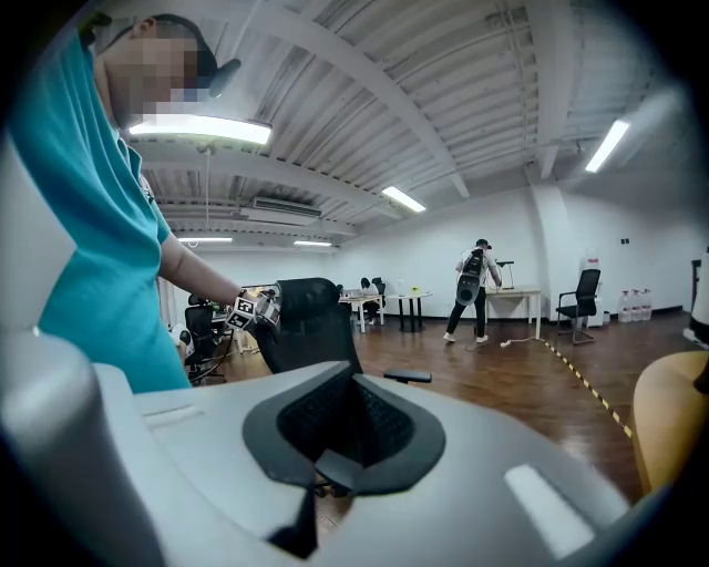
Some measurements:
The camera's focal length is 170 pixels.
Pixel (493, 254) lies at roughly 2.6 m from the camera.
